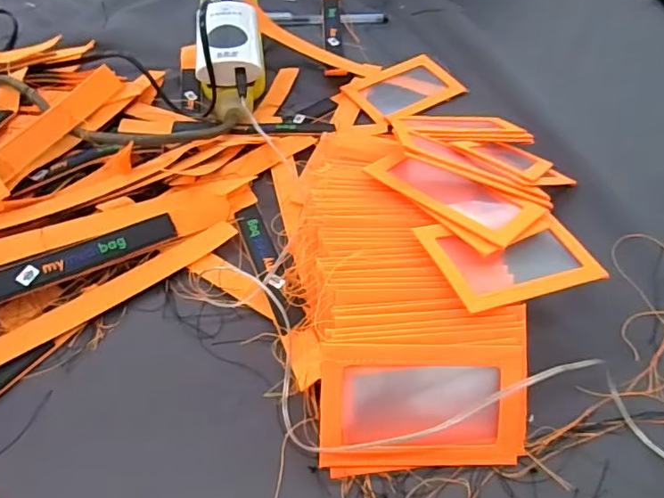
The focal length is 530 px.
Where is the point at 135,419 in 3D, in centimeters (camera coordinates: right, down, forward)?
(-11.0, 9.6, 28.9)

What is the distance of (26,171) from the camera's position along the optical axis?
1.233 ft

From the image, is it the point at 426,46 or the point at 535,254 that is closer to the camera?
the point at 535,254

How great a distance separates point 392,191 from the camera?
341mm

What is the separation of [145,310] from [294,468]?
14.2cm

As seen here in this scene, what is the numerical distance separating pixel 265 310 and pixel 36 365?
139 millimetres

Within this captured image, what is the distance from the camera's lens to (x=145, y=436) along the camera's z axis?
284 millimetres

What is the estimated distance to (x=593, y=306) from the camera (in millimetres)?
356

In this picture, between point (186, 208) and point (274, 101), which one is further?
point (274, 101)

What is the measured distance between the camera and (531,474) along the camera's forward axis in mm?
276

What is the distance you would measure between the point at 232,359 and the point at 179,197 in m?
0.134

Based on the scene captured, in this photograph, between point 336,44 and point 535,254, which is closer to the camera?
point 535,254

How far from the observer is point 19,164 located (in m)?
0.371

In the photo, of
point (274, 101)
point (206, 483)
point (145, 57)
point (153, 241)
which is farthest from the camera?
point (145, 57)

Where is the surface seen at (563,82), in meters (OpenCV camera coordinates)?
(0.224, -0.160, 0.527)

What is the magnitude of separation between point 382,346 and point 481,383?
0.056 metres

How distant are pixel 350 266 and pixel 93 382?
164 mm

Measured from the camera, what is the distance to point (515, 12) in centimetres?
61.9

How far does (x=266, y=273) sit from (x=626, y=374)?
0.230 m

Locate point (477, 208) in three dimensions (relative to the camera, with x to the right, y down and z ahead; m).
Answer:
(0.089, -0.024, 0.331)

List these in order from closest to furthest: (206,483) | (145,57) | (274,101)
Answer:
(206,483) → (274,101) → (145,57)

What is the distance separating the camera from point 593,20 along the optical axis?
61.1 cm

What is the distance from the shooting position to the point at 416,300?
28.9cm
